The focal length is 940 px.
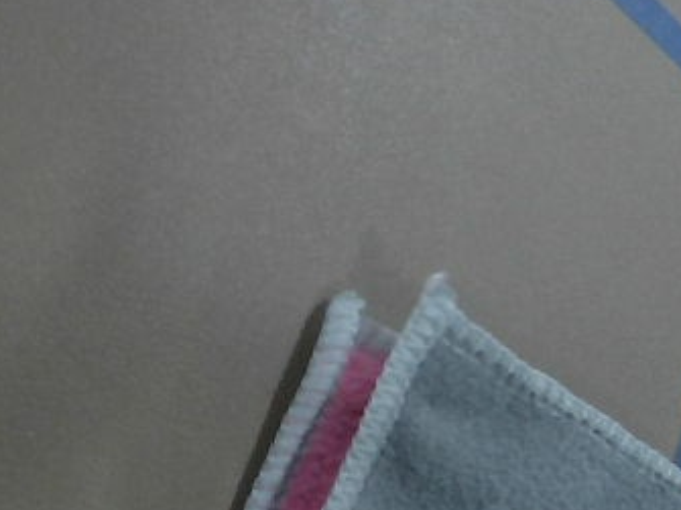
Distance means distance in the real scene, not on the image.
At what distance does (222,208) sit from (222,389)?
32mm

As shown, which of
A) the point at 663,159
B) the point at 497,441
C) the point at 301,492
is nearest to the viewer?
the point at 301,492

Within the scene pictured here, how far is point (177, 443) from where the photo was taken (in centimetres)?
15.8

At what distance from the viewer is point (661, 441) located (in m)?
0.221

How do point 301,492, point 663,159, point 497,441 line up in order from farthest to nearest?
point 663,159
point 497,441
point 301,492

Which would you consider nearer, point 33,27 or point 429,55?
point 33,27

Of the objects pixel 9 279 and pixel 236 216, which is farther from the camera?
pixel 236 216

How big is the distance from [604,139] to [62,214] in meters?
0.129

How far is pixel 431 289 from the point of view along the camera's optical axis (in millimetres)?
188

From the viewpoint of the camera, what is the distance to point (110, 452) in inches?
5.96

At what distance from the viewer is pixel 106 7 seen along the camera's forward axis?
0.522 feet

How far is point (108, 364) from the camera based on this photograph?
0.501 feet

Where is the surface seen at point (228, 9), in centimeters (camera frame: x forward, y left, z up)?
(17.2, 2.0, 4.4)

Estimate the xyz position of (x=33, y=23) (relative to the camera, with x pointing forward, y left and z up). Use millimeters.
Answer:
(152, 50, 38)

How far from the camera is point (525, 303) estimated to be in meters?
0.202

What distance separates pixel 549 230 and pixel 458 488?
0.201 feet

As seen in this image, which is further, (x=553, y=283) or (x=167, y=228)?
(x=553, y=283)

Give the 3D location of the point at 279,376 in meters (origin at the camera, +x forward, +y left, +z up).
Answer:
(0.169, 0.011, -0.022)

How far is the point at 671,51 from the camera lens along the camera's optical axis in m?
0.239

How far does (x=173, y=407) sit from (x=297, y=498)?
0.028 m

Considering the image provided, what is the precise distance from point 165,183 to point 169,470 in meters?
0.049

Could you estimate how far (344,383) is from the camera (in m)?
0.173

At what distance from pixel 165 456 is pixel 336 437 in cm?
3.2
